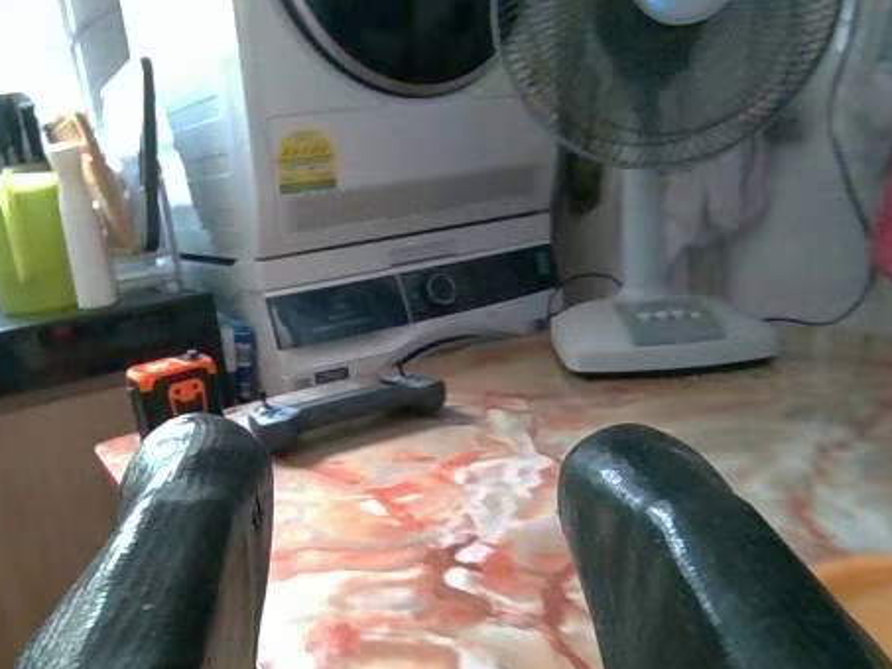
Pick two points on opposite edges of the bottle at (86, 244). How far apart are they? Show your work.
True size ≈ 23.2 cm
Endpoints: (65, 143), (99, 305)
Size in pixels = √((99 - 65)² + (305 - 143)²) = 166 px
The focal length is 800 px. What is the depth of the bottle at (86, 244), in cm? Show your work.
Depth = focal length × true size / size in pixels = 800 × 23.2 / 166 = 111.8 cm
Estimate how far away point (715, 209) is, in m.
1.047
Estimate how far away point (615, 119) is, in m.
0.868
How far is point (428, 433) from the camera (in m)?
0.746
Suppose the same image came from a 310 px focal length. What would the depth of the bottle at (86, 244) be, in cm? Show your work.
Depth = focal length × true size / size in pixels = 310 × 23.2 / 166 = 43.3 cm
